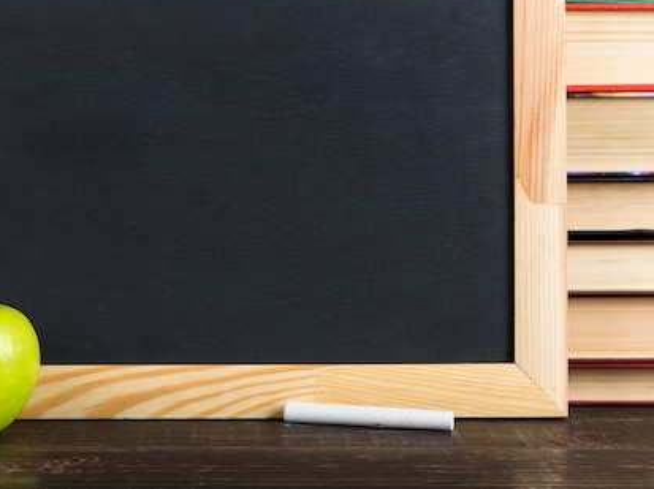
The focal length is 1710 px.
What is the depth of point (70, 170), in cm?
87.6
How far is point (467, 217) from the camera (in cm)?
87.7
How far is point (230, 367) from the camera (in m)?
0.867
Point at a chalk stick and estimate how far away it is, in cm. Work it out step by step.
Location: (368, 416)
Edge pixels: (284, 412), (453, 421)
Size in the image = sqrt((453 - 284)^2 + (421 - 412)^2) = 169 px
True size ≈ 8.4 cm
Distance from the camera = focal length * true size / size in the image = 1710 * 8.4 / 169 = 85.0 cm
